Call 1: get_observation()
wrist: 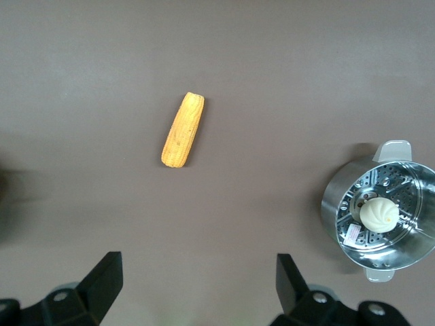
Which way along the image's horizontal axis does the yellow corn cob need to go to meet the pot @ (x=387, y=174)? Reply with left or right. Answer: Right.
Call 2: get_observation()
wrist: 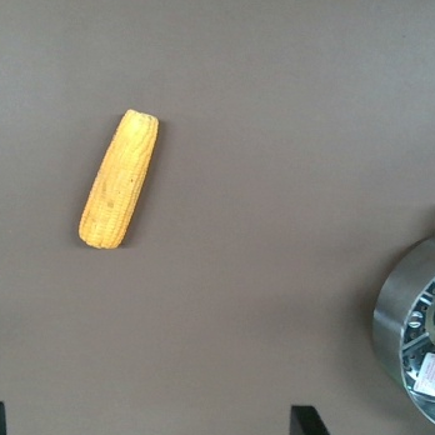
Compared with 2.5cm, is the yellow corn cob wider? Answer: Yes.
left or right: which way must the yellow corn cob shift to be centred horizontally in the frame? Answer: Right.
